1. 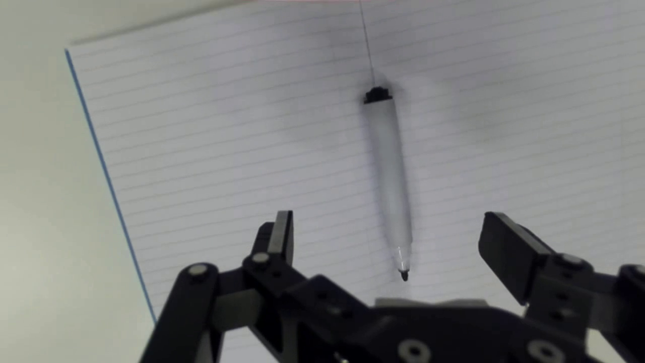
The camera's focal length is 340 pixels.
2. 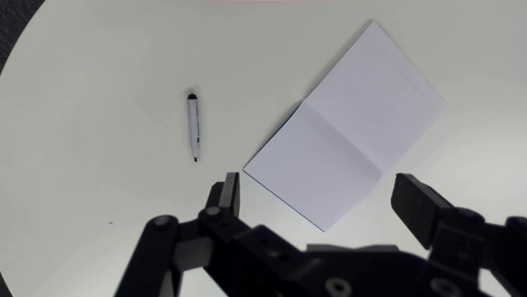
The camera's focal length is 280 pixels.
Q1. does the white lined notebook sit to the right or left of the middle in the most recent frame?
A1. Right.

